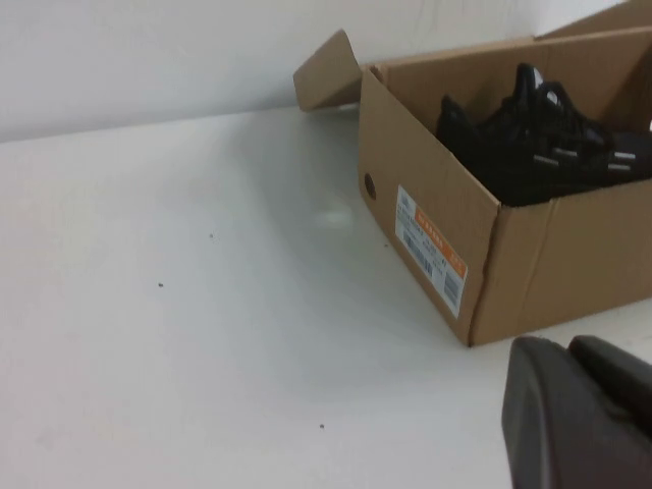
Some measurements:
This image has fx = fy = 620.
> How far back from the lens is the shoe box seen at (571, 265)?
About 16.8 inches.
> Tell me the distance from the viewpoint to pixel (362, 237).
About 21.7 inches.
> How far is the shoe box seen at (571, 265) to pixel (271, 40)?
About 16.5 inches.
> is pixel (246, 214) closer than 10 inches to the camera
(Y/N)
N.
